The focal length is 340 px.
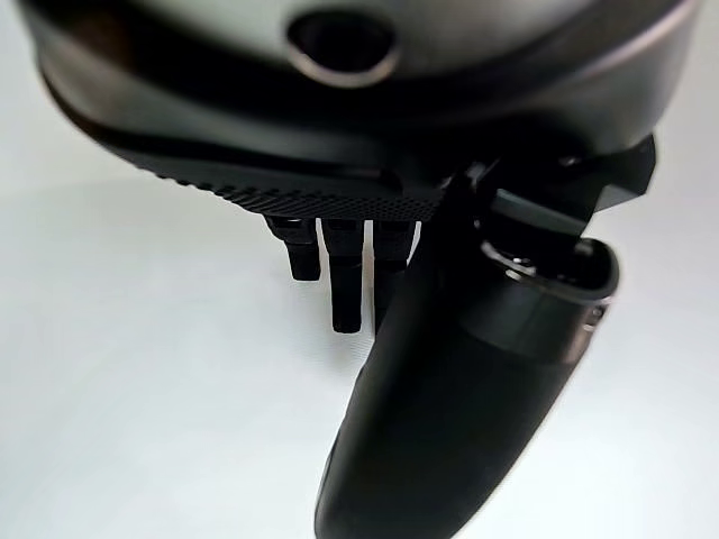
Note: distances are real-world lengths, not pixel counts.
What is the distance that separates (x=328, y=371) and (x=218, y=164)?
0.159 m

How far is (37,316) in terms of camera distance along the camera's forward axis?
0.713ft

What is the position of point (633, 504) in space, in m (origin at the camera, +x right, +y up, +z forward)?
(0.145, -0.125, 0.191)

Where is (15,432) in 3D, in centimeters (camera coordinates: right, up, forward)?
(-24.0, -10.0, 22.1)

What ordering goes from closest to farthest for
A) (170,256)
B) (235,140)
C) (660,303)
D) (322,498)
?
(235,140) → (322,498) → (660,303) → (170,256)

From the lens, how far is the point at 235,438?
0.682ft

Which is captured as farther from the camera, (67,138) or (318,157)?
(67,138)

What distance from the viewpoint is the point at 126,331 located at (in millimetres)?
213

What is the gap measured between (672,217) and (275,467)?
0.881ft

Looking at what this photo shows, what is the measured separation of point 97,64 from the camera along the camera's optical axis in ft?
0.153

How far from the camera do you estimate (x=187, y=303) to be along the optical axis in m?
0.210

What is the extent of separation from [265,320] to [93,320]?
111mm

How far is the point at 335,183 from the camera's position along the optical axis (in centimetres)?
7.5

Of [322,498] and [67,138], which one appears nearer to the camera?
[322,498]

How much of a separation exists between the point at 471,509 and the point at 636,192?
0.252 feet

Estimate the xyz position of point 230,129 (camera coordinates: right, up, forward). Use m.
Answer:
(-0.024, 0.026, 0.057)

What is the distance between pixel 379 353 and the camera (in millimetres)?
81

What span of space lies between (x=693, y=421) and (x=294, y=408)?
22.4 cm

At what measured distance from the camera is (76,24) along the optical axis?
42 mm

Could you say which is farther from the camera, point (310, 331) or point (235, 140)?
point (310, 331)

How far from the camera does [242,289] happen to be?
20.8cm

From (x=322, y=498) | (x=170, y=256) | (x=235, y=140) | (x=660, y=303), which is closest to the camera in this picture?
(x=235, y=140)

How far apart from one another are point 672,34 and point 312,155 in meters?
0.068
